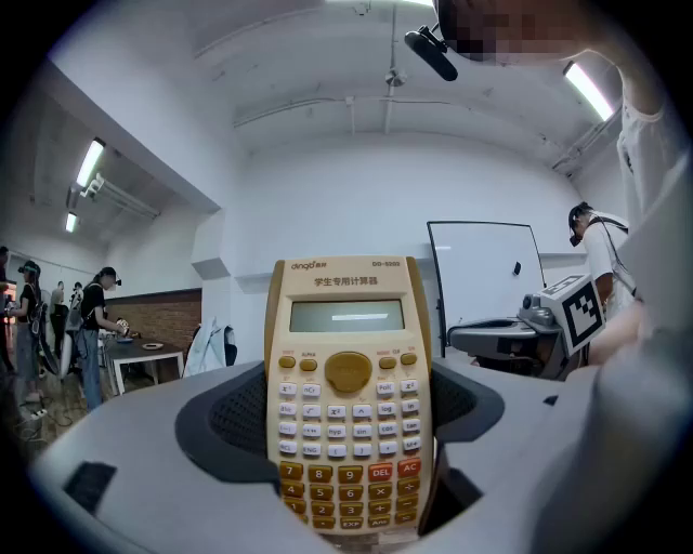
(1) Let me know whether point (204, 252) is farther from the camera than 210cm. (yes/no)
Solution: no
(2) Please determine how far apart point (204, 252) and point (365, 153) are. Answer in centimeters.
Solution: 195.4cm
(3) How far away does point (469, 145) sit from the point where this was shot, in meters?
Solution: 1.467m
